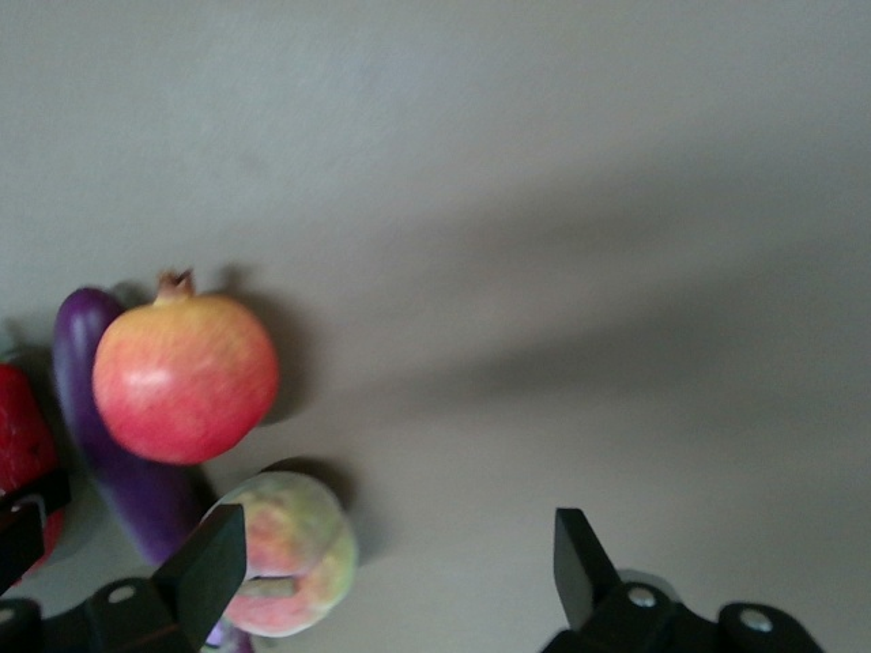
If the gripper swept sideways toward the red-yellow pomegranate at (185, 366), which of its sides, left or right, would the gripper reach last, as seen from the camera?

Left.

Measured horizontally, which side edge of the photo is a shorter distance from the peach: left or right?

Left.

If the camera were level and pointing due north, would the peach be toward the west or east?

West.

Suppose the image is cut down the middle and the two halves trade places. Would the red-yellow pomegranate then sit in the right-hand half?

Yes.

